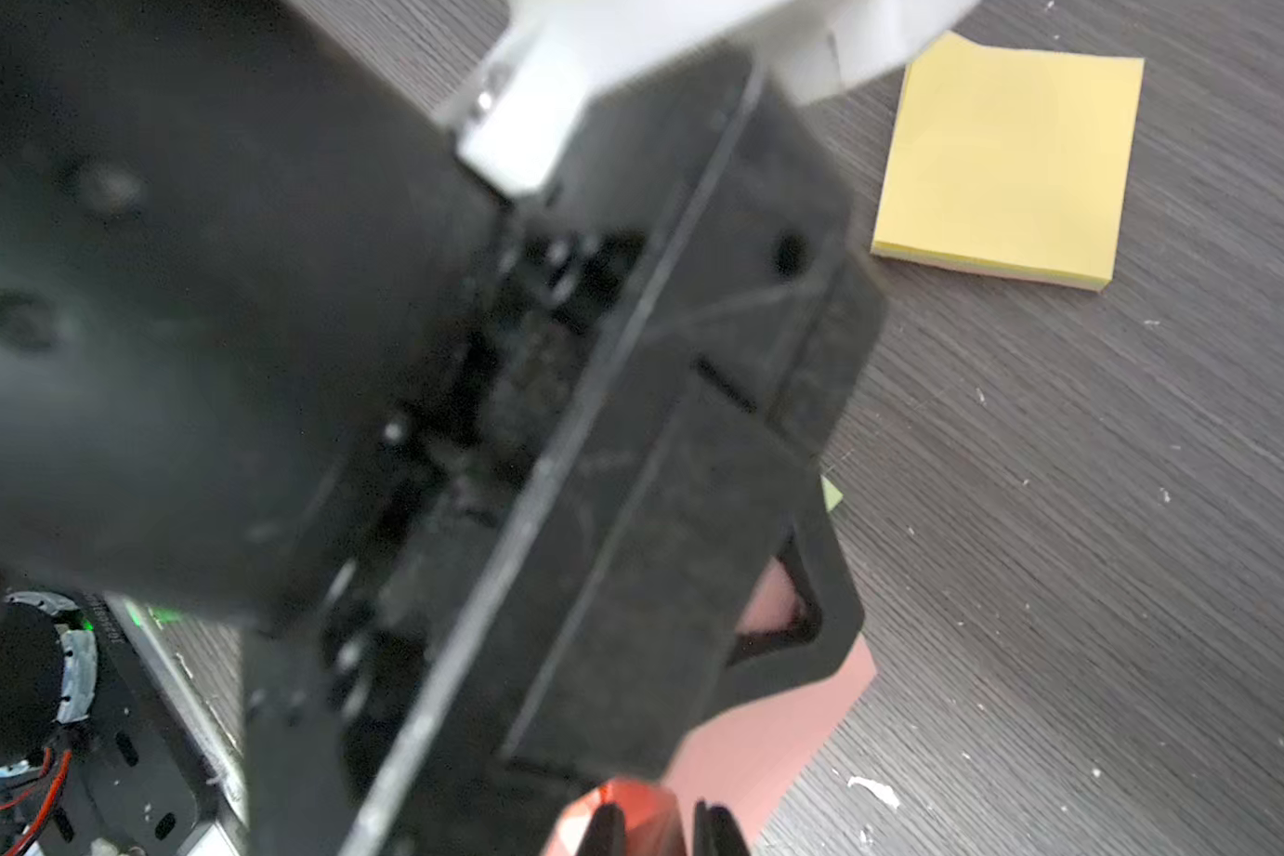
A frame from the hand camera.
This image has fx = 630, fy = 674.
(1) I'm curious how wide the yellow sheet at column 1011, row 145 is. Round it.
Solution: 7cm.
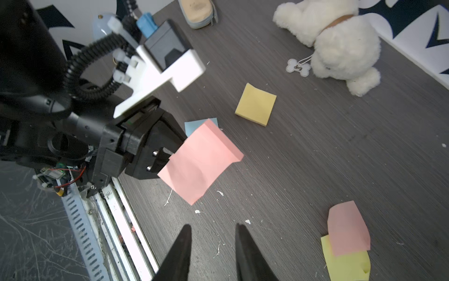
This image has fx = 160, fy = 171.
(2) I'm curious how wide the pink page at column 349, row 240 is. Round it.
Solution: 7cm.
